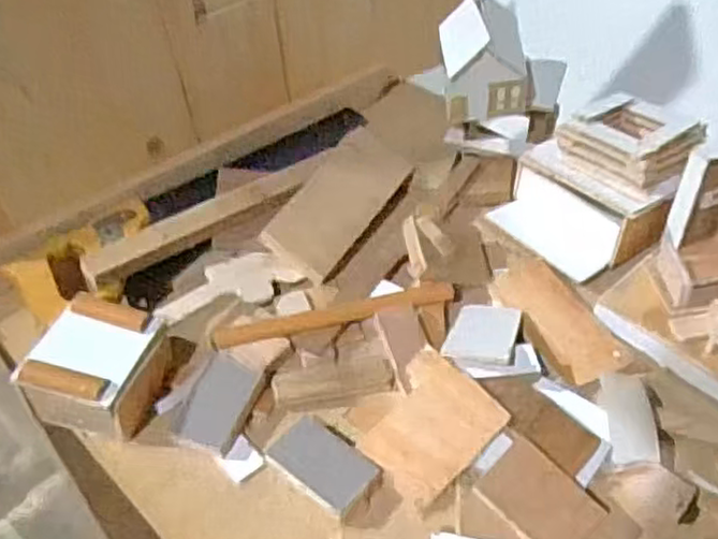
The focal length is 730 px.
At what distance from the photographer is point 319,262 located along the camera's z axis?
65.9cm

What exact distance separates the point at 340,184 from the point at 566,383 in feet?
0.897

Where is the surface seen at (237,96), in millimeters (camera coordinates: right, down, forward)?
(-128, -182, 766)

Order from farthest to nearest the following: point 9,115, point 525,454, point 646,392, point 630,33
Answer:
1. point 630,33
2. point 9,115
3. point 646,392
4. point 525,454

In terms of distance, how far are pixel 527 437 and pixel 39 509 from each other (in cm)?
114.6

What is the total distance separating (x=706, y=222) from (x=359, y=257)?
12.33 inches

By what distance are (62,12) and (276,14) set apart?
222 millimetres

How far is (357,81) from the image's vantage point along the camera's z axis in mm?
840

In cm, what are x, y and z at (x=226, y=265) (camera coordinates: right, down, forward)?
(-11.8, -0.3, 65.1)

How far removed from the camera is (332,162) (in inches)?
27.29

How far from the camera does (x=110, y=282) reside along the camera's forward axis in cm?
61.4

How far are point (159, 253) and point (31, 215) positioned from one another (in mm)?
138

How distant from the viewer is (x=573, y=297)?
0.624m

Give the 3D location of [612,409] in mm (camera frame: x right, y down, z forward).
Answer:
(190, 105, 548)

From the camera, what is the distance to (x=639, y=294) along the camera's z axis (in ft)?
2.018

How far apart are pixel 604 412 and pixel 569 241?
0.180m

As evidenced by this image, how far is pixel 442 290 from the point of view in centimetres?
62.5

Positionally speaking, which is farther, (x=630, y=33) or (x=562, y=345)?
(x=630, y=33)

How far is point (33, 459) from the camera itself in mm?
1437

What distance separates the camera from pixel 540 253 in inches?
26.72

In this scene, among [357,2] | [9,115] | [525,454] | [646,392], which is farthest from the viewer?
[357,2]

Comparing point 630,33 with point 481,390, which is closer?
point 481,390

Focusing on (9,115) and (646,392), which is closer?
(646,392)
